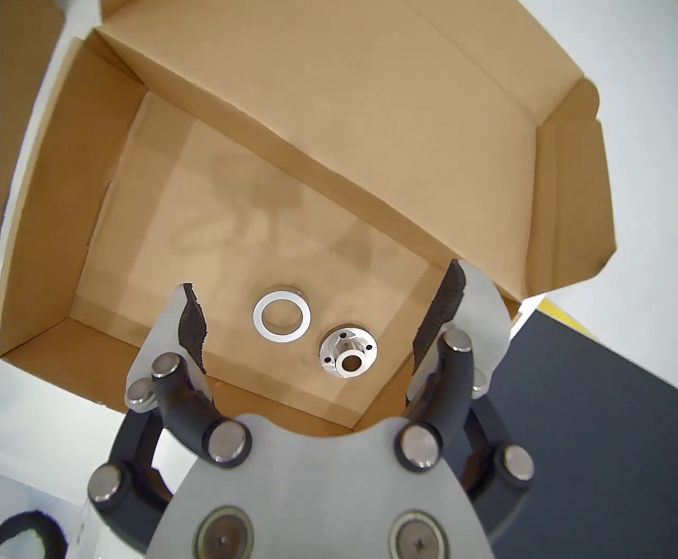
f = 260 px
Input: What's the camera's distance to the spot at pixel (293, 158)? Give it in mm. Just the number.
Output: 159
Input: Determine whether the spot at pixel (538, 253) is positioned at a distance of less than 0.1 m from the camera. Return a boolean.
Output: False
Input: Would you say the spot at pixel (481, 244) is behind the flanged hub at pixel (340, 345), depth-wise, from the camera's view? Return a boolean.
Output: False
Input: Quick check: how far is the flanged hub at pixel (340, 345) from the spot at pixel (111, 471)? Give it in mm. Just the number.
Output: 190
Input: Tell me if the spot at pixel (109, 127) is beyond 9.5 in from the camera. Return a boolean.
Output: False
